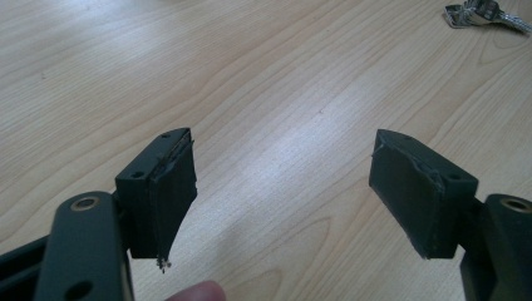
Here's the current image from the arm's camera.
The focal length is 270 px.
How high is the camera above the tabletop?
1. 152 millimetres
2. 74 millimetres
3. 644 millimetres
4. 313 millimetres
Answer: 1.
